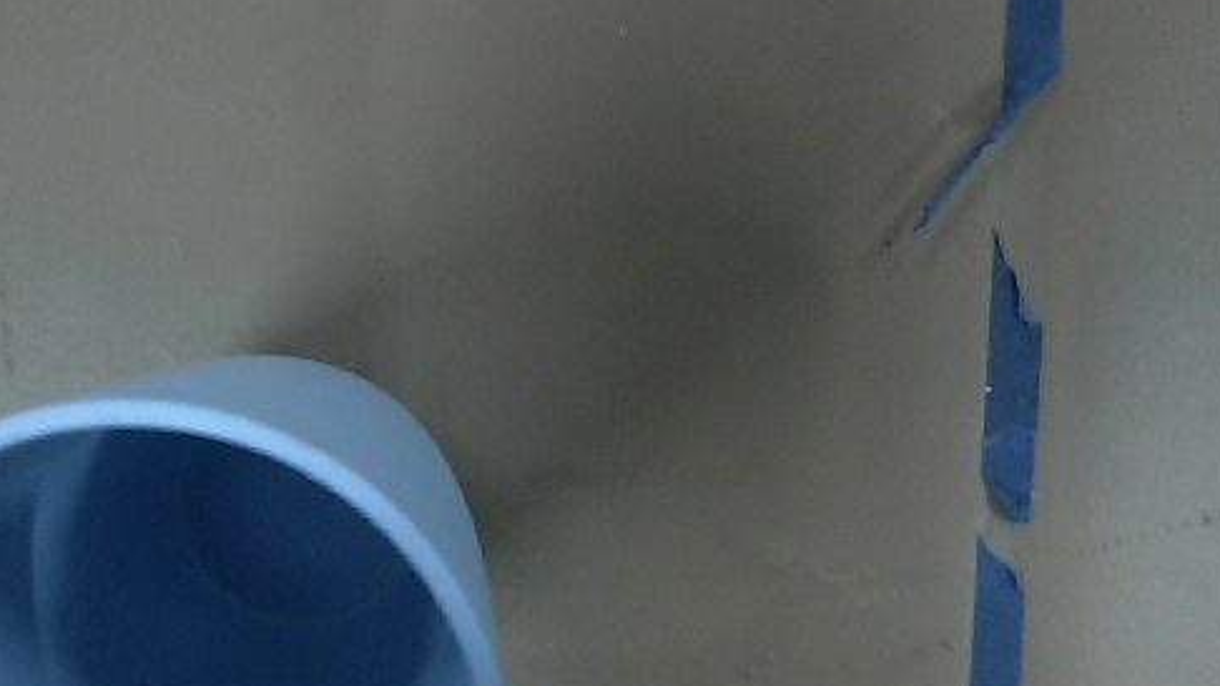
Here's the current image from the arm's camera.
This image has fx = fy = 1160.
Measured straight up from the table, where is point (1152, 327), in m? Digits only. 0.000
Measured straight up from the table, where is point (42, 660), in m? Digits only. 0.055
